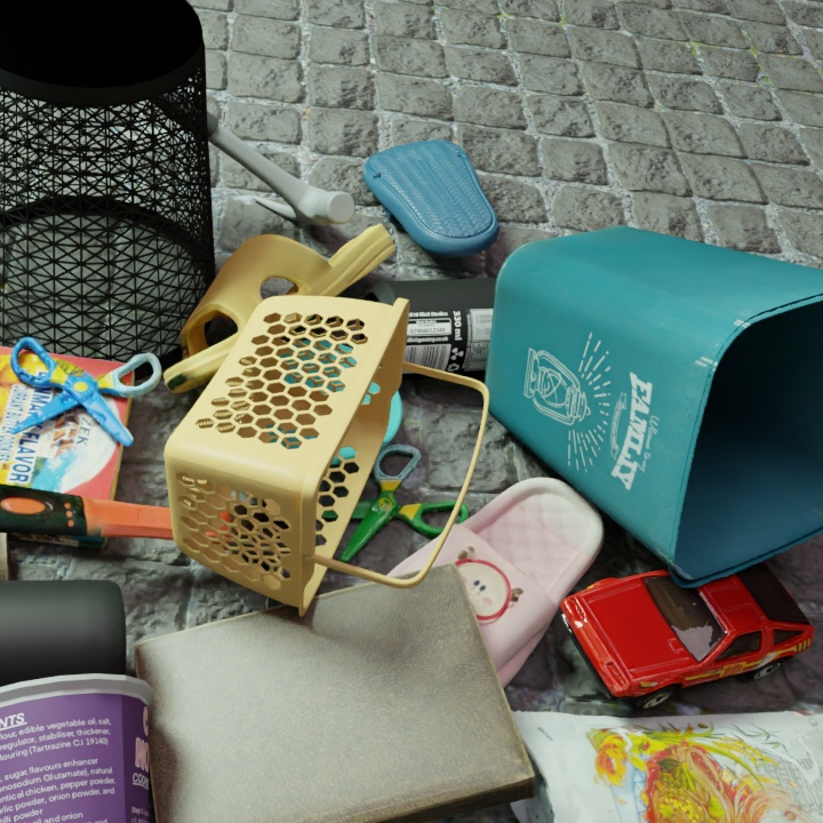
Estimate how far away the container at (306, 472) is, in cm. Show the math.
Opposite edges: (162, 454), (478, 454)
Actual span across the line of sight: about 19.7 cm
Span in pixels = 478 - 162 = 316 px
Focal length: about 1050 px
Depth = focal length * actual span / span in pixels = 1050 * 19.7 / 316 = 65.5 cm
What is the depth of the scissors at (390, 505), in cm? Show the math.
Opposite edges: (399, 443), (347, 562)
Actual span across the line of sight: about 9.6 cm
Span in pixels = sqrt((399 - 347)^2 + (562 - 443)^2) = 130 px
Depth = focal length * actual span / span in pixels = 1050 * 9.6 / 130 = 77.5 cm
